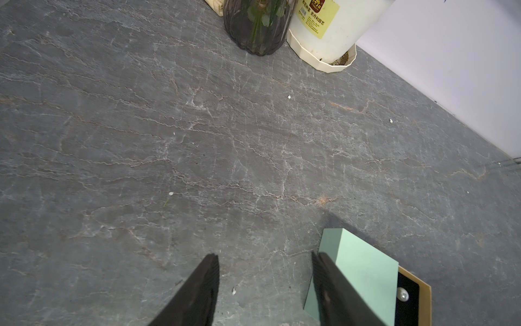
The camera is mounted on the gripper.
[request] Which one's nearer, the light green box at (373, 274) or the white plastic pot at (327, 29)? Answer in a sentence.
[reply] Of the light green box at (373, 274) and the white plastic pot at (327, 29), the camera is closer to the light green box.
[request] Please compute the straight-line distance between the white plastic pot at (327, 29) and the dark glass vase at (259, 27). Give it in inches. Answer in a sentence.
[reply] A straight line from the white plastic pot at (327, 29) to the dark glass vase at (259, 27) would be 4.2 in long.
